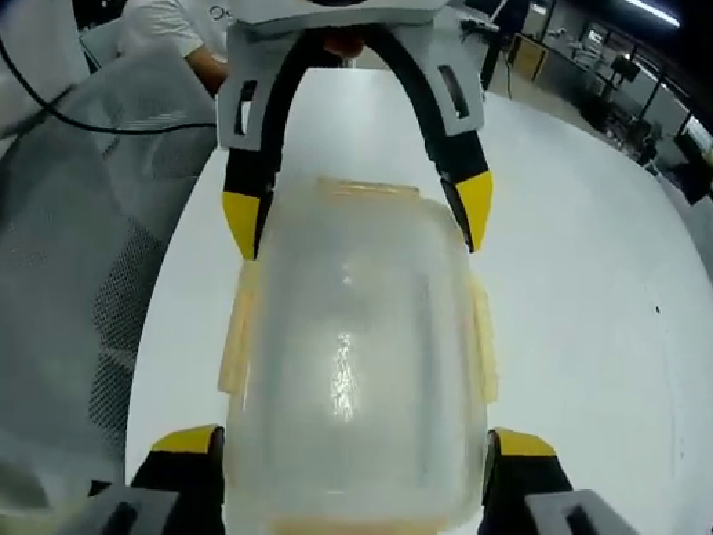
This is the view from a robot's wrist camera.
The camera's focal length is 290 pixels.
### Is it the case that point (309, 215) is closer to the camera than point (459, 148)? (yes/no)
No.

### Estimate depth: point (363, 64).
88 in.

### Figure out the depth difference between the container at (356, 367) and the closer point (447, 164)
1 in.

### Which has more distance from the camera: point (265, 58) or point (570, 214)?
Point (570, 214).

